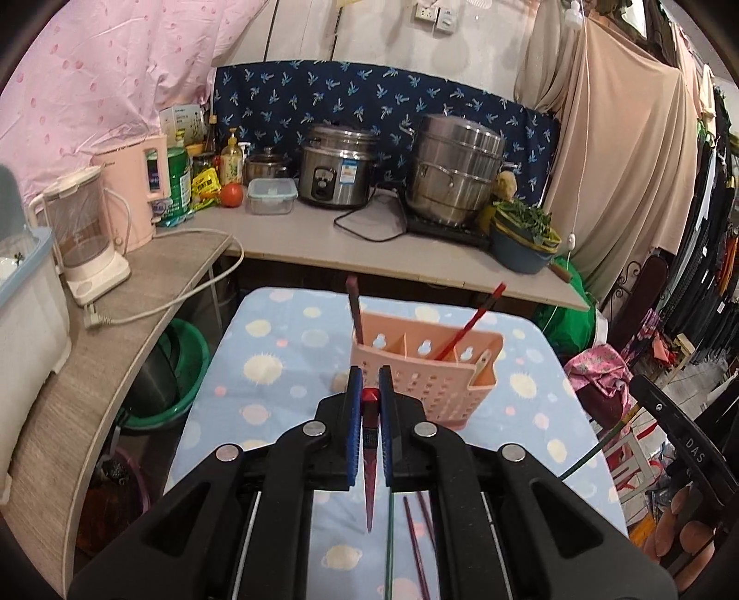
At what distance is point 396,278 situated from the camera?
0.686 m

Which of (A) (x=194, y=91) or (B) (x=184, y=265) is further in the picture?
(A) (x=194, y=91)

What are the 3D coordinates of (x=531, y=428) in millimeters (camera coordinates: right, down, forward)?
(265, 213, 379)

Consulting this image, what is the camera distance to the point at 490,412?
15.81 inches

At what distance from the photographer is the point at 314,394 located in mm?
390

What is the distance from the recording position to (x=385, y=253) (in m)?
0.696

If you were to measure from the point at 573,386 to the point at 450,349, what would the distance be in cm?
90.4

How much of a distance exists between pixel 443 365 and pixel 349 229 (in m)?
0.571

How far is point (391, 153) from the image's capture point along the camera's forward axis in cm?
102.0

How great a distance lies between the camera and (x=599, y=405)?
78.6 centimetres

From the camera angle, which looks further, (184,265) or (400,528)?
(184,265)

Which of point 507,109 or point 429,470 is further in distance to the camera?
point 507,109

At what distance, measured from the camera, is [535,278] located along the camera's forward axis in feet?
2.585

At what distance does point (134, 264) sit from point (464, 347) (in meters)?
0.631

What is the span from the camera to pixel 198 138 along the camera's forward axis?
0.831 meters

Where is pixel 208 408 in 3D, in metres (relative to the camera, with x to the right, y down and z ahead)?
(-0.226, 0.153, 0.329)

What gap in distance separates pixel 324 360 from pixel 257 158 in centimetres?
84.6

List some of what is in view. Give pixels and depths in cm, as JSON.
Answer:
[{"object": "spotted tablecloth", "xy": [276, 368], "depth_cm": 41.4}, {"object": "pink holder", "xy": [428, 383], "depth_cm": 30.4}]
